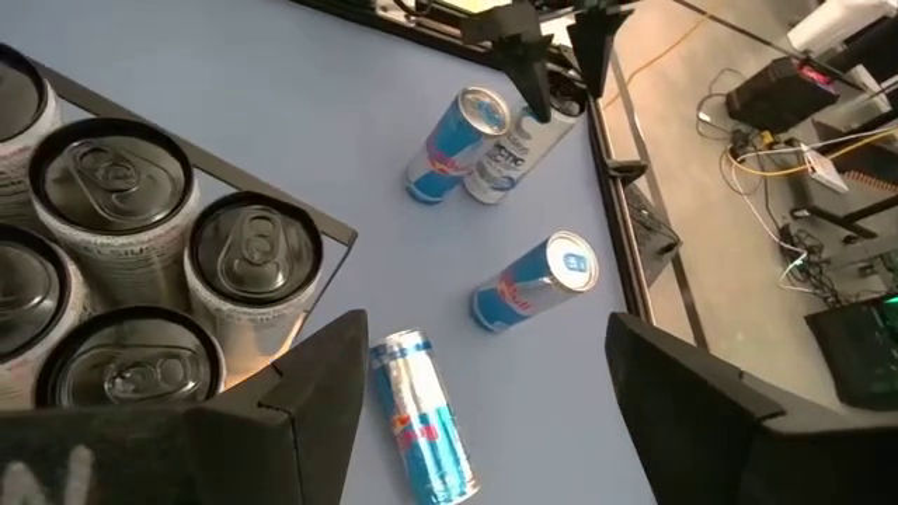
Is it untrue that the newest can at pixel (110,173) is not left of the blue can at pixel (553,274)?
yes
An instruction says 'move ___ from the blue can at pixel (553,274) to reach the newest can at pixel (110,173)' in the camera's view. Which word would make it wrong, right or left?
right
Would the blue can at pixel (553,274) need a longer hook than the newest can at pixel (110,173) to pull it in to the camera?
yes
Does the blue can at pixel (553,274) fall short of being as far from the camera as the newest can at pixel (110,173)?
no
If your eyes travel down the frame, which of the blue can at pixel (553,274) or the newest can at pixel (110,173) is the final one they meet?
the blue can
